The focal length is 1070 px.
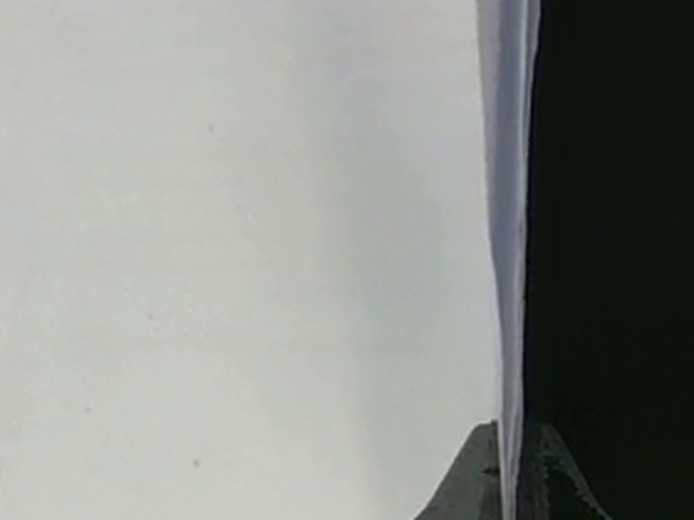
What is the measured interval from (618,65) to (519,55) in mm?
14

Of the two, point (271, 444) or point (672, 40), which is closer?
point (672, 40)

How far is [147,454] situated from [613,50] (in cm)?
10.7

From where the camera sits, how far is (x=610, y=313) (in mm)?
146

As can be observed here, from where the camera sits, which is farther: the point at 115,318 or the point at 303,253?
the point at 115,318

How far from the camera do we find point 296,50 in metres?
0.163

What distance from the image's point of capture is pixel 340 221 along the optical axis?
0.165 meters

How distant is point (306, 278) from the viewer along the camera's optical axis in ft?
0.559

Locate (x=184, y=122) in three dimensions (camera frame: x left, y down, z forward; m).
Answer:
(0.024, -0.021, 0.175)

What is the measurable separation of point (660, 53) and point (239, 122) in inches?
2.61

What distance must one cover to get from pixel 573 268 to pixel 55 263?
0.093 m

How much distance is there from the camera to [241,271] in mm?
176

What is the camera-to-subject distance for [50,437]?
20.3 centimetres

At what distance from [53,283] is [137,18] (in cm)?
4.9

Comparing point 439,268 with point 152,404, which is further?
point 152,404

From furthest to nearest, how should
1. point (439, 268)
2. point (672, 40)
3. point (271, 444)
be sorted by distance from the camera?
point (271, 444)
point (439, 268)
point (672, 40)

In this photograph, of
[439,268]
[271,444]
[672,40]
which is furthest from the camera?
[271,444]

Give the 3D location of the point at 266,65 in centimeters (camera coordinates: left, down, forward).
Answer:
(1.1, -2.9, 16.6)

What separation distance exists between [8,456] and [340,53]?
0.104 m

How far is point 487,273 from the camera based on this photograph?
155 mm

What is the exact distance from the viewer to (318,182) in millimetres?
166

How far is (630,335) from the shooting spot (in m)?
0.145

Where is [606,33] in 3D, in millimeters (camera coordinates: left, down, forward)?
(-34, -30, 139)
